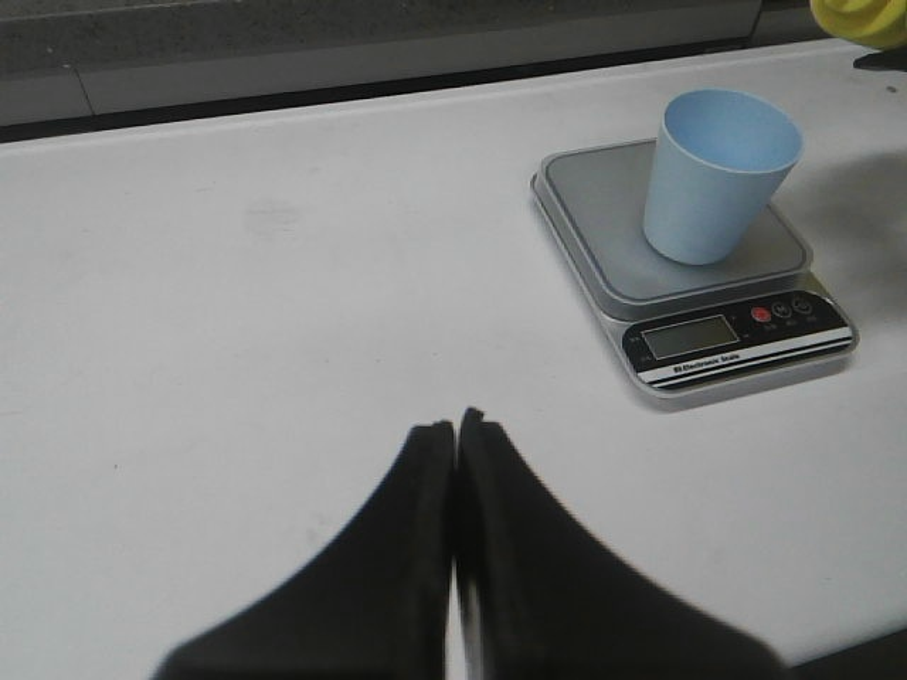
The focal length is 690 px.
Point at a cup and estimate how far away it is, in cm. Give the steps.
Position in the image: (716, 177)
Edges: (657, 138), (761, 210)
Span in the image = √((761 − 657)² + (210 − 138)²) = 126 px
Physical span ≈ 7.0 cm
Distance = focal length × physical span ÷ span in the image = 690 × 7.0 ÷ 126 = 38.3 cm
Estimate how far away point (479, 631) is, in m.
0.084
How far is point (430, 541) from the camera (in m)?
0.083
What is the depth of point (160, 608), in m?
0.326
